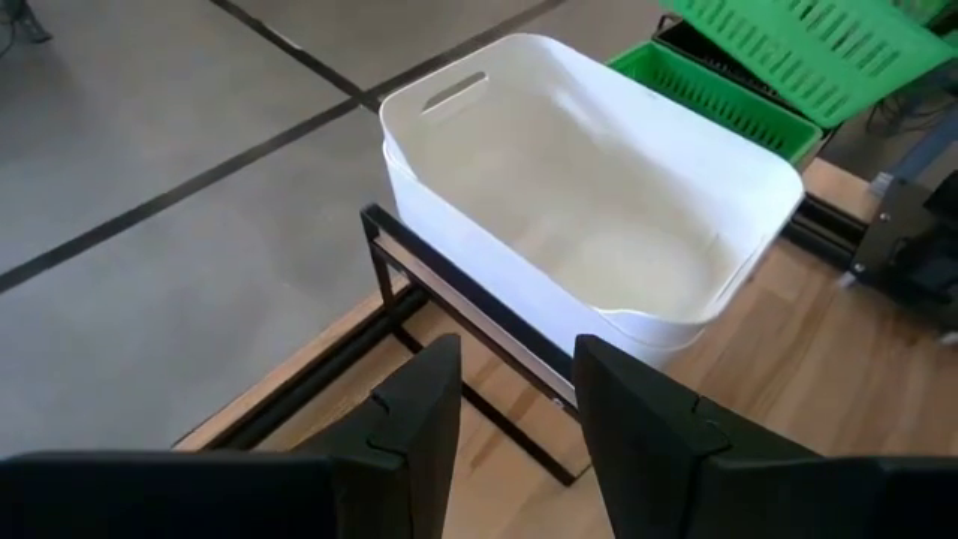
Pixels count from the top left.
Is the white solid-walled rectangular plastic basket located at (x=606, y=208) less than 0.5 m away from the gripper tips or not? Yes
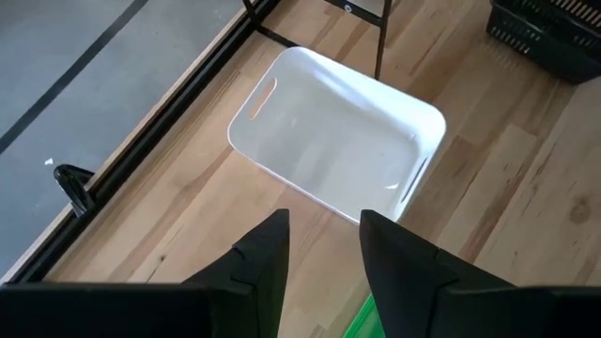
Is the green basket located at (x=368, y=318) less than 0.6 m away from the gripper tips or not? Yes
